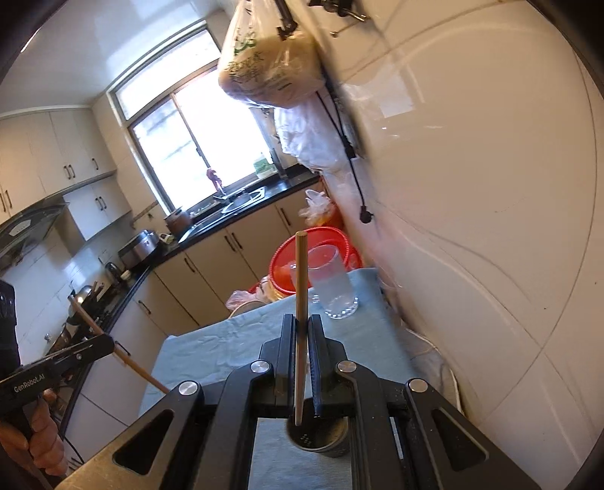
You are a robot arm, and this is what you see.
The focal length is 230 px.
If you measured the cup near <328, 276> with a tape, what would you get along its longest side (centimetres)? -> 17 cm
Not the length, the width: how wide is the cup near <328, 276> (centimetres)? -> 7 cm
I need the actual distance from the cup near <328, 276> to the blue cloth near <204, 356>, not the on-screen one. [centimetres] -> 41 cm
